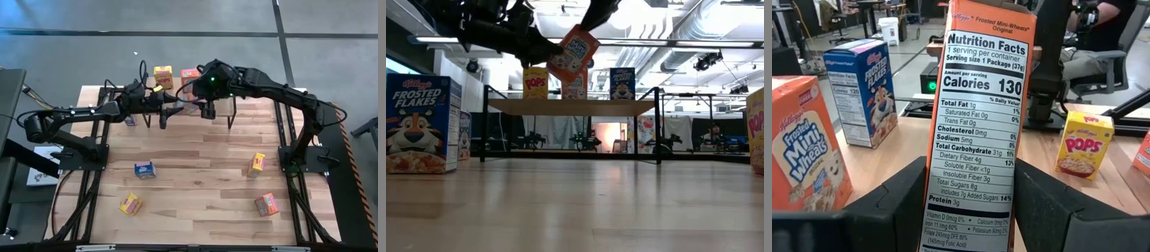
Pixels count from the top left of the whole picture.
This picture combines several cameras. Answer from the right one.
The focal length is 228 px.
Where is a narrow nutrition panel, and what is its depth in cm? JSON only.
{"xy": [975, 175], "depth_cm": 8.9}
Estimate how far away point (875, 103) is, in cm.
27.9
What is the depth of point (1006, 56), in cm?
9.4
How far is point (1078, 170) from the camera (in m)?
0.45
